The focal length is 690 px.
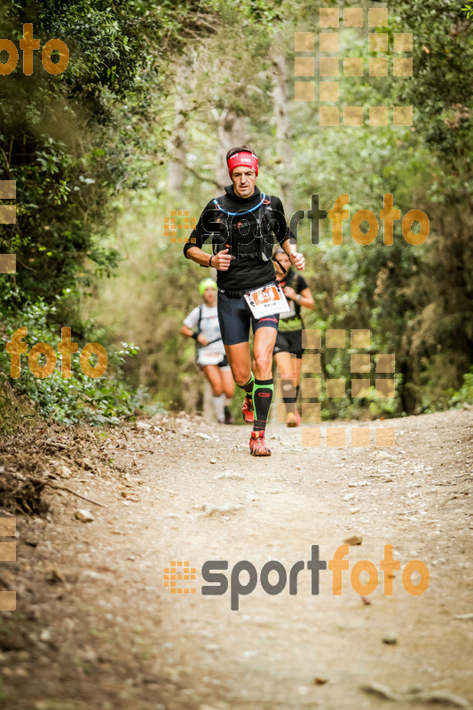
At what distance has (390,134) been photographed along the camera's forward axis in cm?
1598

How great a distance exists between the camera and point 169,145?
13945 millimetres

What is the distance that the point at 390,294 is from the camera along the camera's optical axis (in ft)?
56.9

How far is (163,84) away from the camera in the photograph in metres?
9.70

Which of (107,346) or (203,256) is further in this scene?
(107,346)

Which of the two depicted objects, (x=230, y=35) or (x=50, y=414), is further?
(x=230, y=35)

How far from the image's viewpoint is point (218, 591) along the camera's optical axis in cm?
335

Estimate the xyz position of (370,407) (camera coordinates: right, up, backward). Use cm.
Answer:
(374, -147, -1922)

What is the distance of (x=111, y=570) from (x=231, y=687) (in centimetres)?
108

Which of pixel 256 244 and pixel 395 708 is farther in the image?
pixel 256 244

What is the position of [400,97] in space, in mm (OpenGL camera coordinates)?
(2673, 4198, -11203)

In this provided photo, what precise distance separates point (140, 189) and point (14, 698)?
8.67 metres

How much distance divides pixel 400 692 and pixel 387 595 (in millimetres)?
894

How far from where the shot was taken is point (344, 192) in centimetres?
1888

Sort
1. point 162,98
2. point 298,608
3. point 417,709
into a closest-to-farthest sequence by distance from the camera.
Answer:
1. point 417,709
2. point 298,608
3. point 162,98

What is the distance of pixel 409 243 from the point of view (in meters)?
16.5

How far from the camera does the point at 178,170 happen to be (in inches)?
930

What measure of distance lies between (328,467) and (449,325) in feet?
31.6

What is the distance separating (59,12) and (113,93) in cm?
149

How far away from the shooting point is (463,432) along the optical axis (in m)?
7.29

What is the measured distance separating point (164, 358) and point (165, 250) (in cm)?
356

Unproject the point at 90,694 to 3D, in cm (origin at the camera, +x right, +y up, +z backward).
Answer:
(-49, -113, -229)

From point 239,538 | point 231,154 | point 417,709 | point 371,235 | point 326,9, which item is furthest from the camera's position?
point 371,235
